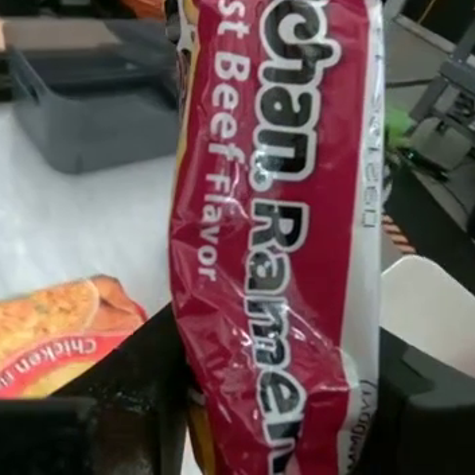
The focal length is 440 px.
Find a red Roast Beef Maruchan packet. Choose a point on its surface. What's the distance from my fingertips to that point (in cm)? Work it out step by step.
Where the fingertips would meet: pixel (241, 309), depth: about 10.9 cm
Red Roast Beef Maruchan packet: pixel (276, 221), depth: about 6.5 cm
Forward = object depth - fingertip depth = 6.5 - 10.9 = -4.4 cm
Right of the fingertips: about 0.1 cm
Down from the fingertips: about -2.1 cm
Total distance = sqrt(forward^2 + right^2 + down^2) = sqrt((-4.4)^2 + 0.1^2 + (-2.1)^2) = 4.9 cm
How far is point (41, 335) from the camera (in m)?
0.251
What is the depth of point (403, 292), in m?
0.340
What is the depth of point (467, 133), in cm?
233.7
